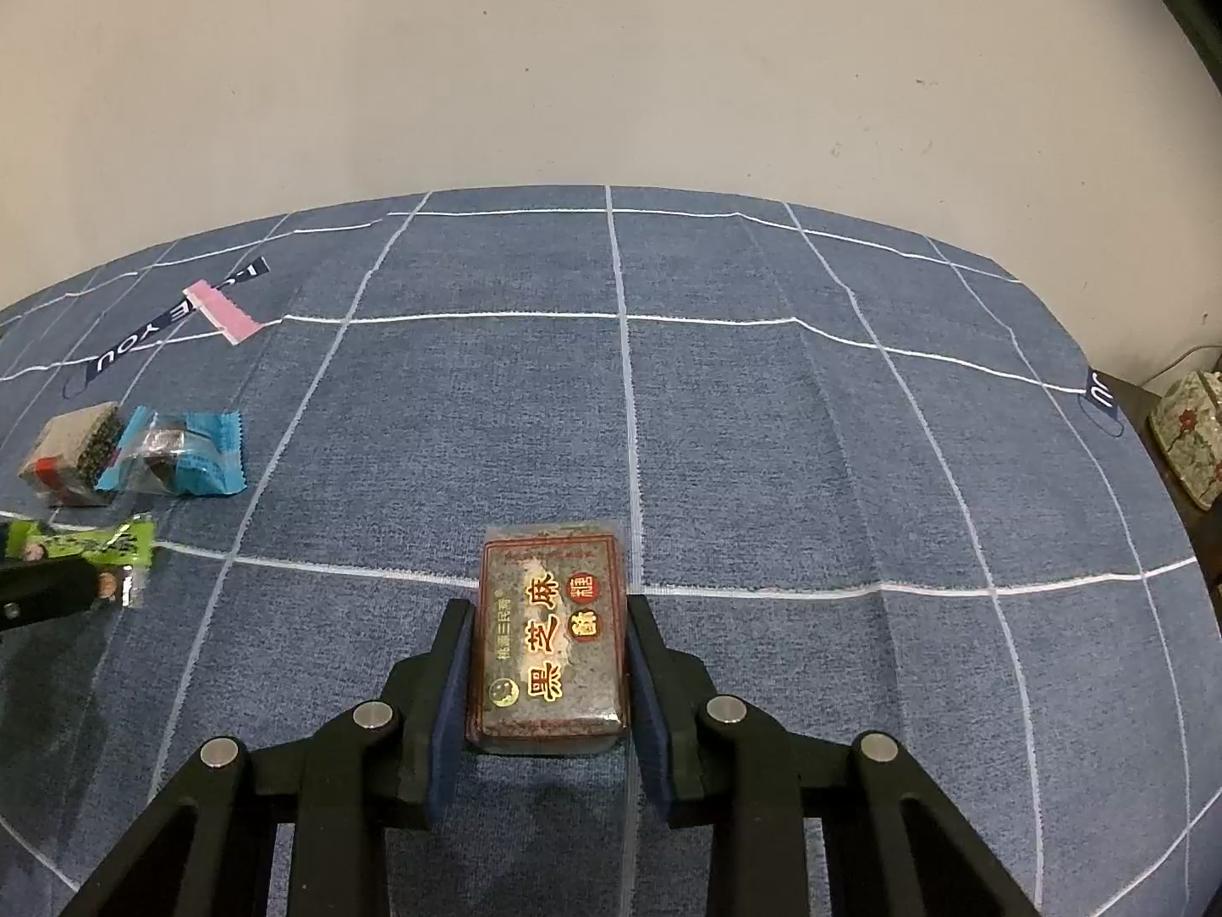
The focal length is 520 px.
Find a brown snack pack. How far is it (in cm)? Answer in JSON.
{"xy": [547, 676], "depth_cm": 9.9}
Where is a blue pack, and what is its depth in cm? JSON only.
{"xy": [166, 450], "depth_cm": 14.8}
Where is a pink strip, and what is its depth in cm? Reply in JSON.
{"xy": [204, 297], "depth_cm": 26.4}
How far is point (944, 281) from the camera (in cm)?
24.8
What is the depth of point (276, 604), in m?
0.135
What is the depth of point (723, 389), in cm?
18.3
